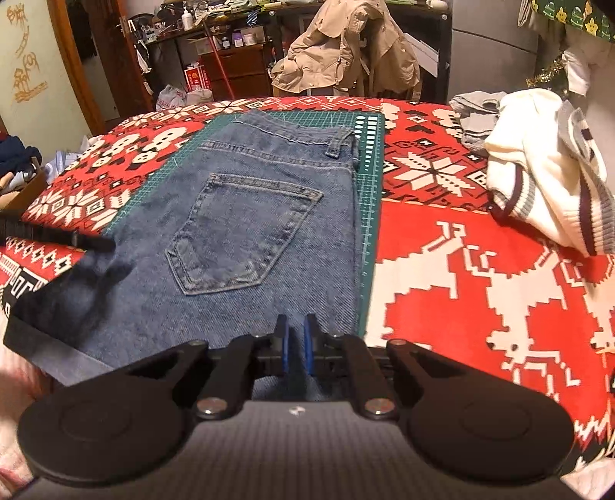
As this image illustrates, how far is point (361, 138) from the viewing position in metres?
0.34

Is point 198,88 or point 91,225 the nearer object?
point 91,225

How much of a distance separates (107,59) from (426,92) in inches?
112.29

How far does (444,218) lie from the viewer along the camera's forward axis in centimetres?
23.1

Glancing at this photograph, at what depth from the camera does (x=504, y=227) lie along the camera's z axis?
21.4 cm

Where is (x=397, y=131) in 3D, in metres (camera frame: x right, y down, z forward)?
(0.141, -0.170, 0.354)

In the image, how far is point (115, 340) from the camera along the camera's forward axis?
17.2 centimetres

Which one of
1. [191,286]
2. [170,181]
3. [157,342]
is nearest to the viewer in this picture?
[157,342]

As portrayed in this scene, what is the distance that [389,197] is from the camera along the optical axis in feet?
0.85

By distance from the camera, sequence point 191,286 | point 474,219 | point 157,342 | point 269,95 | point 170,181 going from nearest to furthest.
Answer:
point 157,342
point 191,286
point 474,219
point 170,181
point 269,95

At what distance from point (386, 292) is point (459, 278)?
0.06 metres

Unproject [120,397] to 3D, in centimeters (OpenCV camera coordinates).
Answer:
(-4.0, 3.3, 5.0)

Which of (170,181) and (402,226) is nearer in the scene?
(402,226)

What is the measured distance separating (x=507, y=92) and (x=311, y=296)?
5.348ft

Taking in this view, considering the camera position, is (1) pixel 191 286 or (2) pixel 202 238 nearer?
(1) pixel 191 286

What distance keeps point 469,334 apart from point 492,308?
0.101ft

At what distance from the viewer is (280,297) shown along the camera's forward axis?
0.590 ft

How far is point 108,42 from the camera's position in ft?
5.53

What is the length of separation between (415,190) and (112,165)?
47.0 centimetres

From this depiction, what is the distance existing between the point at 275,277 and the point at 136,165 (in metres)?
0.34

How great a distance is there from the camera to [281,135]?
308mm

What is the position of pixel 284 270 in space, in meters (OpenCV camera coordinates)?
(-0.008, 0.011, 0.194)

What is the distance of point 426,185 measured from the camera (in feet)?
0.87
